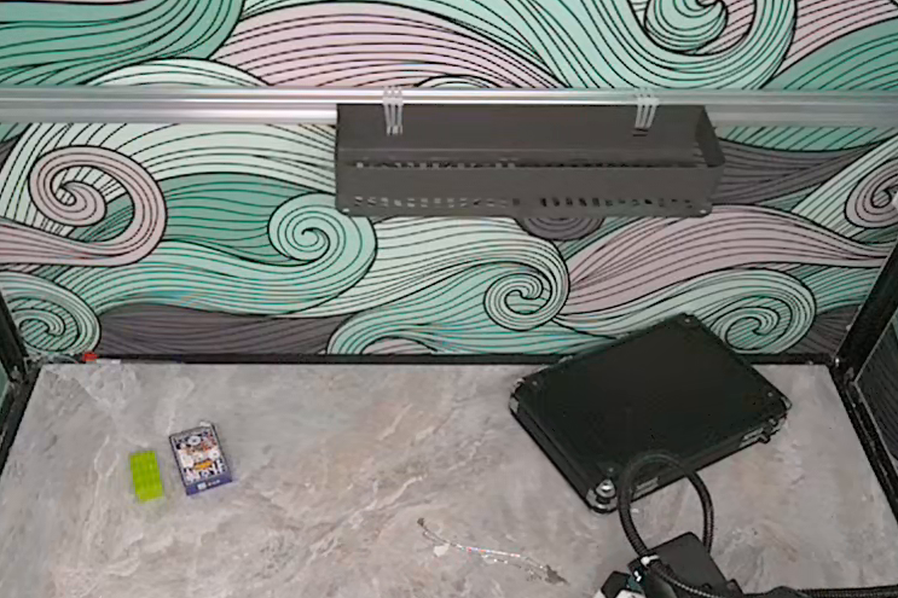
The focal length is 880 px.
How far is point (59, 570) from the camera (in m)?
1.024
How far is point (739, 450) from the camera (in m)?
1.118
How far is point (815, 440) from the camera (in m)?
1.154
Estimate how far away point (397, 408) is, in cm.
118.1
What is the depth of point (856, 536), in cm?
105.5
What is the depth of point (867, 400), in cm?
125.6
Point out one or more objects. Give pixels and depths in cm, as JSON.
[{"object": "green small block", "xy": [148, 479], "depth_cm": 108.7}, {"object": "black flat case", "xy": [644, 399], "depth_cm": 112.2}, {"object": "small card pack", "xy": [201, 458], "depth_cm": 110.4}]
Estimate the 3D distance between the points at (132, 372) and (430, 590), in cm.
53.8
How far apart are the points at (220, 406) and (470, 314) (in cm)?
36.8
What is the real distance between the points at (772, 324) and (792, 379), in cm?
8.6
